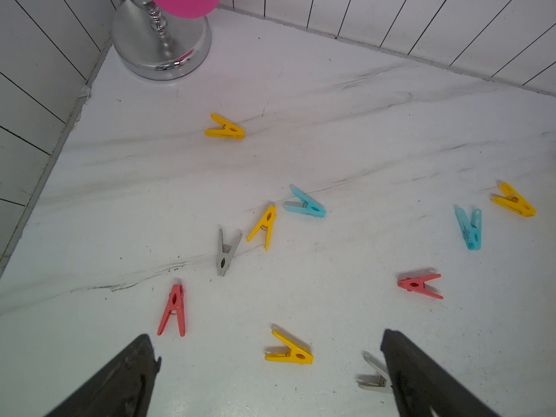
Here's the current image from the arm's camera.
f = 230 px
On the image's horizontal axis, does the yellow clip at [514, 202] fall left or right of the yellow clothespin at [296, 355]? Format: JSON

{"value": "right"}

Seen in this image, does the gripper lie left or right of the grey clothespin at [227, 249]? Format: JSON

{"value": "right"}

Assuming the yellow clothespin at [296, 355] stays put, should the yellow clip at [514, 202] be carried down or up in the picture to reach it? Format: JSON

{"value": "down"}

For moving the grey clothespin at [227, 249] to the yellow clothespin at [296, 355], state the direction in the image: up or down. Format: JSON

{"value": "down"}

